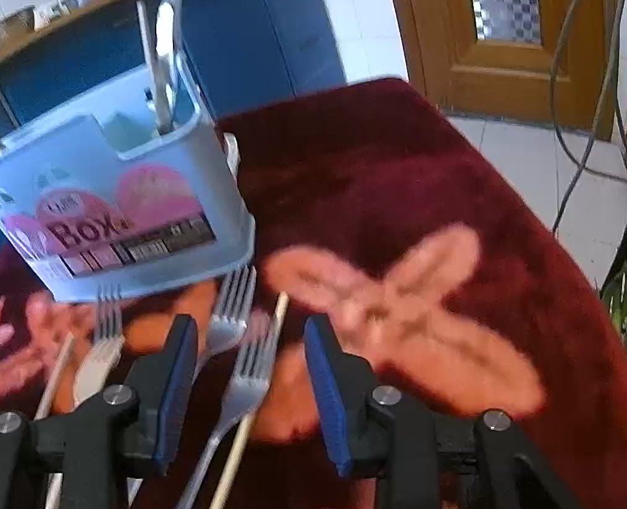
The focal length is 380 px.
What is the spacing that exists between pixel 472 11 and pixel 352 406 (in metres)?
1.455

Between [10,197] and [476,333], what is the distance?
0.299 meters

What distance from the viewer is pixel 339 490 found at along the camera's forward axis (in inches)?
5.29

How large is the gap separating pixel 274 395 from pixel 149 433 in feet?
0.373

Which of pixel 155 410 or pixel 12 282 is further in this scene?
pixel 12 282

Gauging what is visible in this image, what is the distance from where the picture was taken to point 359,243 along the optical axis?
250 millimetres

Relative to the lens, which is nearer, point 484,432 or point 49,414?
point 484,432

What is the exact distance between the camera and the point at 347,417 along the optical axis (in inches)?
3.14

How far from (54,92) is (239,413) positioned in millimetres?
736

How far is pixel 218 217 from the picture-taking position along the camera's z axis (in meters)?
0.236

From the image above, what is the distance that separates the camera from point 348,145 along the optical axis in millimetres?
347

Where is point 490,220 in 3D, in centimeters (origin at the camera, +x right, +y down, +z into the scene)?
(12.0, -2.1, 23.6)

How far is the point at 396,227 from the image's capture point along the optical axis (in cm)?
25.3

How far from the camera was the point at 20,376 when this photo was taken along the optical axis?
0.209 m

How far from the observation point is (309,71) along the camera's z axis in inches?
51.18

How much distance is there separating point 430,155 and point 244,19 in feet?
3.108

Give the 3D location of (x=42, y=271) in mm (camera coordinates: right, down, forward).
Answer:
(-216, 18, 249)

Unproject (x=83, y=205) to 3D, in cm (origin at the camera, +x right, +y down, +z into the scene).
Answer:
(-14.3, -3.0, 20.5)

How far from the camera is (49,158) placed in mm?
181

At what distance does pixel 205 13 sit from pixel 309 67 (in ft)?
1.763

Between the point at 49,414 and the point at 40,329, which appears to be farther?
the point at 40,329

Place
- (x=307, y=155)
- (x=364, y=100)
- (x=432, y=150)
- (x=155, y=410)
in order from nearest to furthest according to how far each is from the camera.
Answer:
(x=155, y=410)
(x=432, y=150)
(x=307, y=155)
(x=364, y=100)

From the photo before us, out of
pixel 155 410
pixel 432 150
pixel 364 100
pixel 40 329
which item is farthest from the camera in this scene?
pixel 364 100
